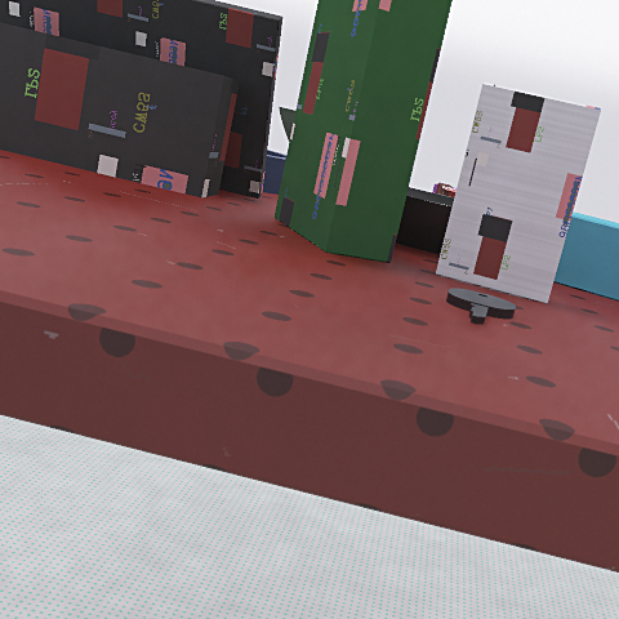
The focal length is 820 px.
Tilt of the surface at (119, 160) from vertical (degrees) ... 0
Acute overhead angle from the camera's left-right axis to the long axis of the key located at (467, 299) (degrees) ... 75
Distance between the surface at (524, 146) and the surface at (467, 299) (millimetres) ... 87
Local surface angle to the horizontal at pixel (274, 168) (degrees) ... 90
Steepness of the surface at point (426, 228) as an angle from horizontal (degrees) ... 51
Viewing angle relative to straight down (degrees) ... 77
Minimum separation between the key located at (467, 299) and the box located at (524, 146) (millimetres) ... 38
